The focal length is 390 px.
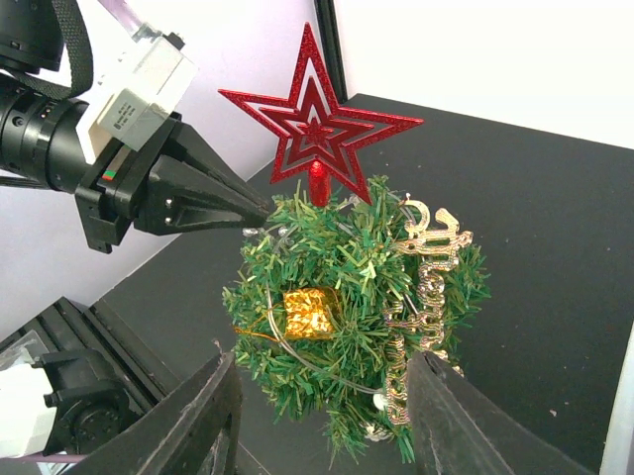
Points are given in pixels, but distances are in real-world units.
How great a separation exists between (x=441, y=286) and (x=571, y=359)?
0.32m

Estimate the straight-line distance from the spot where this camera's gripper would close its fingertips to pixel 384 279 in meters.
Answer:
0.13

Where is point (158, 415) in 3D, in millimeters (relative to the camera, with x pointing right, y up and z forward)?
(-26, -29, 63)

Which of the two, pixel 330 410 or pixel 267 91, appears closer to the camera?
pixel 330 410

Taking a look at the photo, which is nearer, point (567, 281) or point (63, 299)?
point (567, 281)

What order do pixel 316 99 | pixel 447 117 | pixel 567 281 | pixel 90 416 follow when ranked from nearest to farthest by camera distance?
pixel 316 99 → pixel 90 416 → pixel 567 281 → pixel 447 117

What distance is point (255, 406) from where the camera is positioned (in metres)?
0.45

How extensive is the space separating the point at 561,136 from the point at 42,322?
3.023ft

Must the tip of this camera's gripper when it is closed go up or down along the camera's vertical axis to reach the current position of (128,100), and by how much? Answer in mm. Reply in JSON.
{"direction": "up", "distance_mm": 95}

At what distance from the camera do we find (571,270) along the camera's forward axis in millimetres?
489

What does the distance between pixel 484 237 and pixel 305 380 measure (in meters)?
0.40

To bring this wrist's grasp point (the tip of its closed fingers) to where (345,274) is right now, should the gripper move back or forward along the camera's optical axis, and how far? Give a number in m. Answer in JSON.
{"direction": "forward", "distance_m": 0.134}

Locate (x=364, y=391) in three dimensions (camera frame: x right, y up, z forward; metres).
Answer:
(0.032, -0.096, 0.242)

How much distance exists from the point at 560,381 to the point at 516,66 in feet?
1.68

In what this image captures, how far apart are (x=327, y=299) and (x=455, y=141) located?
586 mm

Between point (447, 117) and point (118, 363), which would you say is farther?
point (447, 117)

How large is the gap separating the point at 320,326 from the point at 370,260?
0.06 meters

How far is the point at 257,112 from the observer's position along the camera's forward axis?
180 millimetres

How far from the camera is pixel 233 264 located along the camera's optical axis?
0.62 metres

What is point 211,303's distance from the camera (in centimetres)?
57.4

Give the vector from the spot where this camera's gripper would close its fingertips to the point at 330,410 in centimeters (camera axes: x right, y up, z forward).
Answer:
(0.9, -8.0, 16.0)

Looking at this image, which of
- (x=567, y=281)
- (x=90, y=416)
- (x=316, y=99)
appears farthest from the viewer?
(x=567, y=281)

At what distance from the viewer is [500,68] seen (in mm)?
668

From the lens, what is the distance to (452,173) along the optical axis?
0.66m

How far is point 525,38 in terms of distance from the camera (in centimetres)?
61.2

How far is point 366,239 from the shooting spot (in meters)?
0.22

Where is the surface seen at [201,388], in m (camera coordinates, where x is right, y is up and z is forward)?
(-0.021, -0.028, 0.073)
